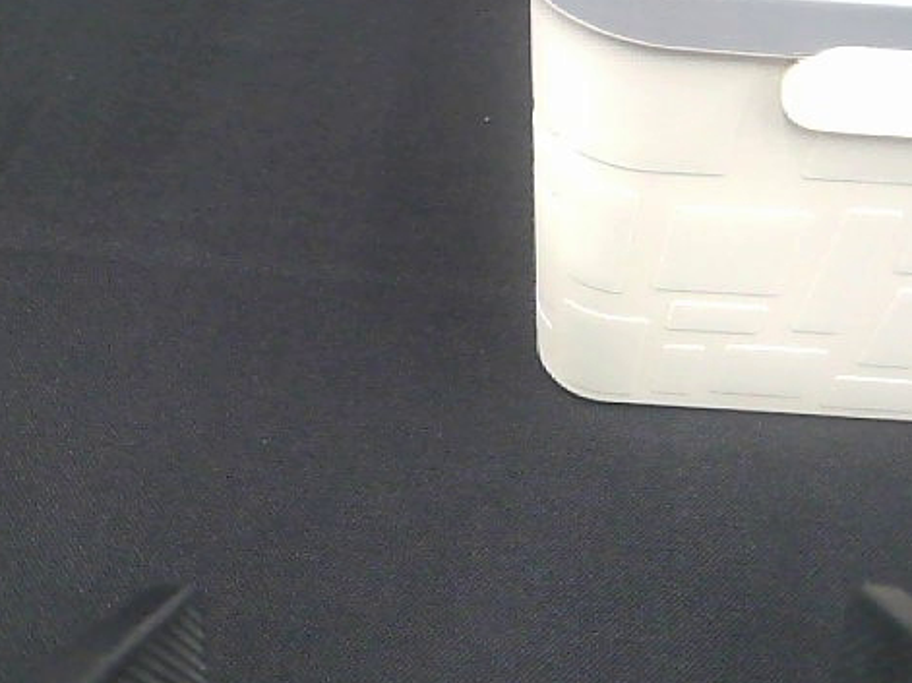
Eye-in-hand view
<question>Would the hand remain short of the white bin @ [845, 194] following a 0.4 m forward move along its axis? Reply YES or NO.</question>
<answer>NO</answer>
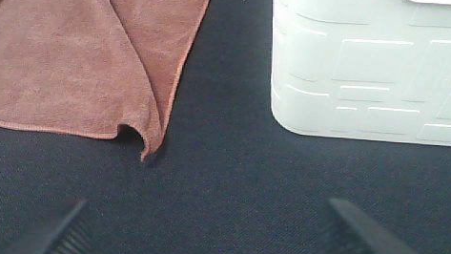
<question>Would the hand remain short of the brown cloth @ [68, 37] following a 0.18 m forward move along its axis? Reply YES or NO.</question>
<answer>YES</answer>
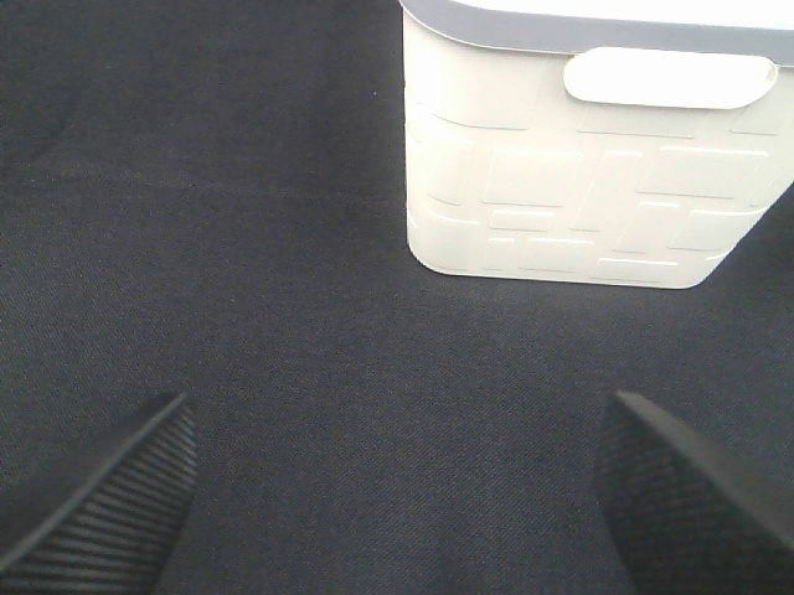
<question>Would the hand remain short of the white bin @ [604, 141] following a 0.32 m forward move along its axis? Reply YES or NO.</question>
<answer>NO</answer>
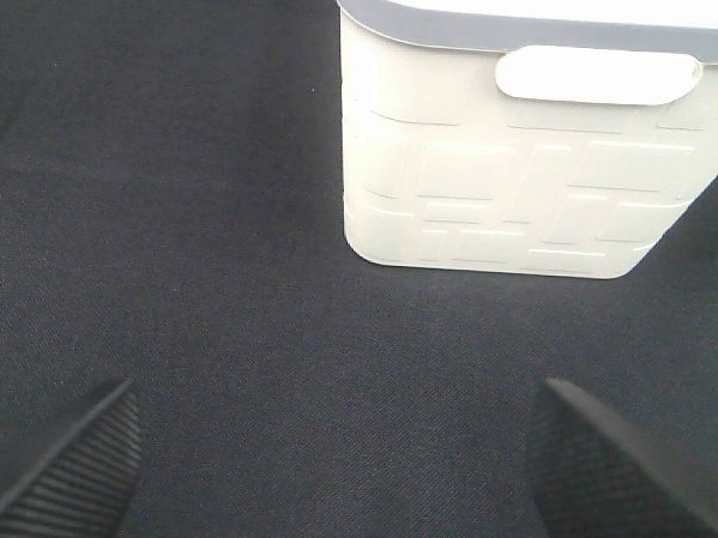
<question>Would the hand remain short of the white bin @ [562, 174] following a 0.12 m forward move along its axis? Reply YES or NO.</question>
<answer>YES</answer>
